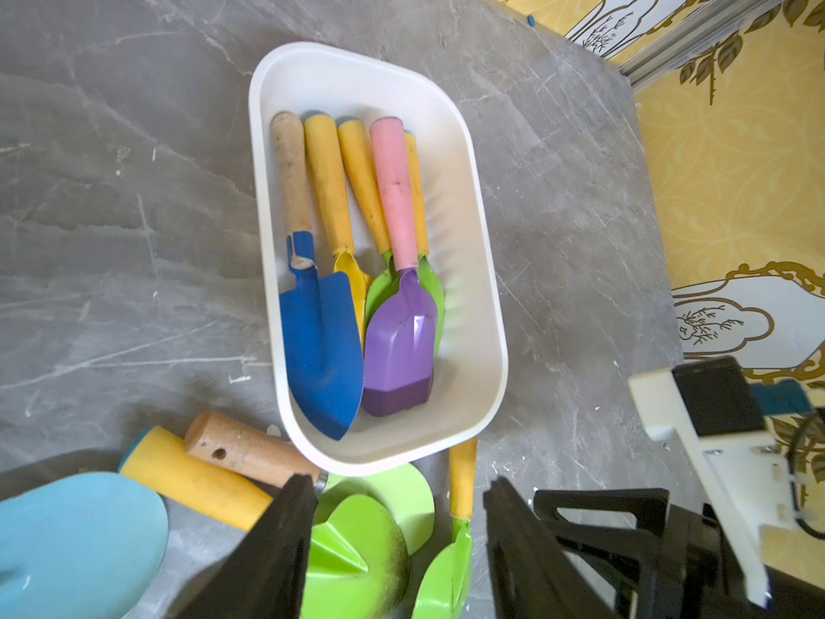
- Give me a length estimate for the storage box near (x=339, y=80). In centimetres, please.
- About 24.6 centimetres.
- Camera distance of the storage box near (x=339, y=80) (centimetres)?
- Estimated at 23.9 centimetres.
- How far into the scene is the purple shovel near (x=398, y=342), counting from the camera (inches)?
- Around 9.5 inches.
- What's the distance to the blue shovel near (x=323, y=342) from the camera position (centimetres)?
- Estimated at 21.6 centimetres.
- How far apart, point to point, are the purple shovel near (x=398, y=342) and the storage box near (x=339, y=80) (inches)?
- Roughly 6.9 inches.
